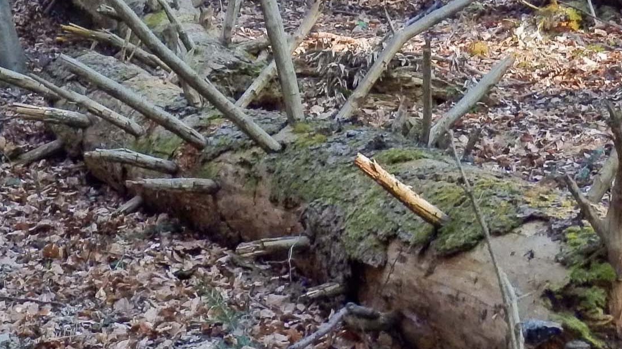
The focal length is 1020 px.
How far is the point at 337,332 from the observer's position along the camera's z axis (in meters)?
4.31

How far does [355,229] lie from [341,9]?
6538 millimetres

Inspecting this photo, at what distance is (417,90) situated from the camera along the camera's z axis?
740 cm

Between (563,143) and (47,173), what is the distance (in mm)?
3454

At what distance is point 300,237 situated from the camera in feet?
15.5

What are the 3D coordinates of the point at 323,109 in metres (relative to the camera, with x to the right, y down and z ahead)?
(0.09, -0.45, 7.11)

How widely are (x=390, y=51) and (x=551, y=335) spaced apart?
2.79 m

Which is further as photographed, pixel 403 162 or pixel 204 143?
pixel 204 143

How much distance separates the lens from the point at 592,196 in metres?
3.70

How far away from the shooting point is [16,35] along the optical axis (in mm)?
8660

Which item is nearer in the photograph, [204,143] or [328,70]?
[204,143]

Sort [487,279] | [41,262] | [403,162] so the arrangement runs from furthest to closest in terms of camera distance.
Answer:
[41,262] > [403,162] > [487,279]

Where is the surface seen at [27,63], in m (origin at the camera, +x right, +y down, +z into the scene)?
(-2.39, -0.94, 8.57)

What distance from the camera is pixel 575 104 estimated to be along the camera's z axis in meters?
7.52

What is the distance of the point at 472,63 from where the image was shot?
8546 mm

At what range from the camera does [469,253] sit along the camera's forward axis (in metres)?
3.69

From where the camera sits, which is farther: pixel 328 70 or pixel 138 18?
pixel 328 70

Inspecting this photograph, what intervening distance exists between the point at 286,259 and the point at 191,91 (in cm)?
185

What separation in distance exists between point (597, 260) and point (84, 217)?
3.63 meters

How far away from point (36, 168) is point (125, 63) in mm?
1043

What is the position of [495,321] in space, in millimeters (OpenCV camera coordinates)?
(627, 499, 3479)

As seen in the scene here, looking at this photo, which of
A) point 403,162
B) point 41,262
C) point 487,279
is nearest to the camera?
point 487,279

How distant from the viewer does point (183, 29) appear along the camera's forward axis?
7.21 metres
